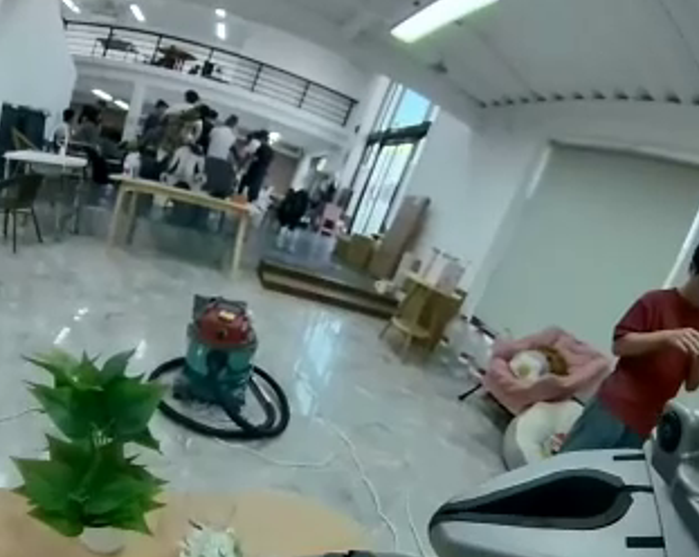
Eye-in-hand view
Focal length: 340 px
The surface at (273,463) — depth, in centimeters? 124.0 centimeters or so.
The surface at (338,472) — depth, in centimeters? 132.1 centimeters or so.
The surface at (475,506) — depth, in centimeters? 13.4 centimeters or so.
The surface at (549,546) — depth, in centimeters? 8.9 centimeters or so.
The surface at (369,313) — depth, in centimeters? 391.1 centimeters or so.
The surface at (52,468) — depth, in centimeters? 27.0 centimeters or so.
